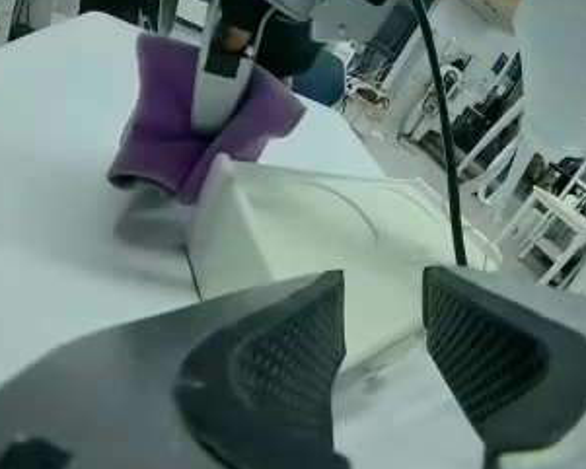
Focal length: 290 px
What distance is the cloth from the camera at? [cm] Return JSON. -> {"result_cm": 18.8}
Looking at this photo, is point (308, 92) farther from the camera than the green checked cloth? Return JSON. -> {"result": null}
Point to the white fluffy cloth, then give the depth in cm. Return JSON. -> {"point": null, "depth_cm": null}
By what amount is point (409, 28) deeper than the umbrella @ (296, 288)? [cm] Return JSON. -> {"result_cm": null}
